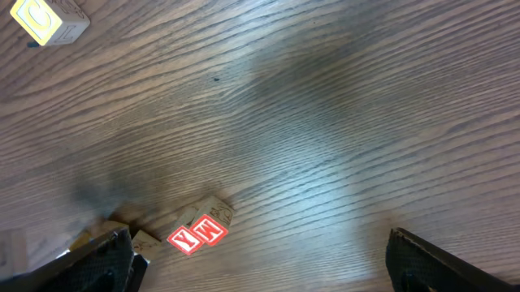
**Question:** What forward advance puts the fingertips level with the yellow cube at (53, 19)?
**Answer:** 13.6 cm

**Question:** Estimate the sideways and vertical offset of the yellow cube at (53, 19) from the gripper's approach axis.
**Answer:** left: 14.8 cm, then up: 7.5 cm

